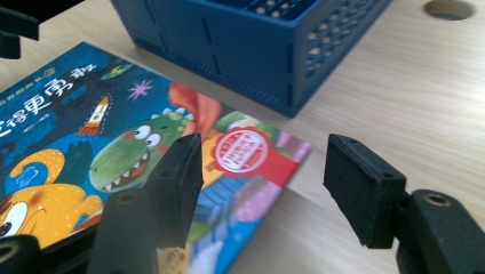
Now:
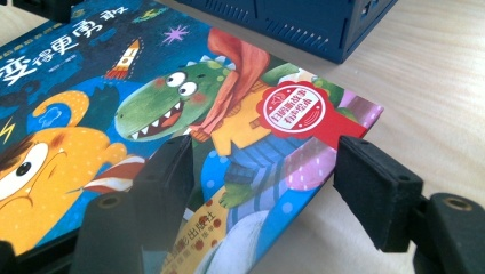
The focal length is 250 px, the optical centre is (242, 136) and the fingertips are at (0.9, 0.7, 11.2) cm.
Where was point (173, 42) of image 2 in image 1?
[138, 97]
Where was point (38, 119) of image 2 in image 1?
[15, 179]
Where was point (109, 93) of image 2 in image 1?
[82, 149]
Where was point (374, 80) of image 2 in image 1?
[321, 134]
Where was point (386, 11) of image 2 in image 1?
[335, 67]
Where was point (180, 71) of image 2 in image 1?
[145, 124]
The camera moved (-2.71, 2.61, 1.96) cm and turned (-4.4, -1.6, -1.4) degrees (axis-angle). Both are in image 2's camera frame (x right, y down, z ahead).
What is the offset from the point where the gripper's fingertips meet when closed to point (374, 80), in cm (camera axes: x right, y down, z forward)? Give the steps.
Match in image 1: (321, 134)
Lens distortion: small
With the camera's turn undone = (321, 134) rotated by (4.4, 1.6, 1.4) degrees = (329, 117)
Disparity in x = 329 − 374 = -45 px
Pixels from centre = 329 − 242 = 87 px
Depth = (focal length × move right − pixels from centre × move ahead) ÷ disparity = (250 × (-2.71) − 87 × 1.96) ÷ (-45) = (-677.5 − 170.52) ÷ (-45) = -848.02 ÷ (-45) = 18.8 cm
Right of the camera = (x − centre x) × depth ÷ focal length = (374 − 242) × 18.8 ÷ 250 = 9.9 cm
Down from the camera = (y − centre y) × depth ÷ focal length = (80 − 136) × 18.8 ÷ 250 = -4.2 cm
Offset = (right, down, depth) − fingertips = (9.9, -4.2, 18.8) − (0.9, 0.7, 11.2) = (9.0, -4.9, 7.6) cm
Would closing now pinch that exact spot? no
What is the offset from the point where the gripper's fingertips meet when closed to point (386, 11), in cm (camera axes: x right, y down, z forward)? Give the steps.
Match in image 1: (335, 67)
Lens distortion: small
With the camera's turn undone = (335, 67) rotated by (4.4, 1.6, 1.4) degrees = (347, 47)
Disparity in x = 347 − 386 = -39 px
Pixels from centre = 347 − 242 = 105 px
Depth = (focal length × move right − pixels from centre × move ahead) ÷ disparity = (250 × (-2.71) − 105 × 1.96) ÷ (-39) = (-677.5 − 205.8) ÷ (-39) = -883.3 ÷ (-39) = 22.6 cm
Right of the camera ≈ 13.1 cm
Down from the camera ≈ -11.4 cm
Offset = (right, down, depth) − fingertips = (13.1, -11.4, 22.6) − (0.9, 0.7, 11.2) = (12.2, -12.1, 11.4) cm
Would closing now pinch that exact spot? no
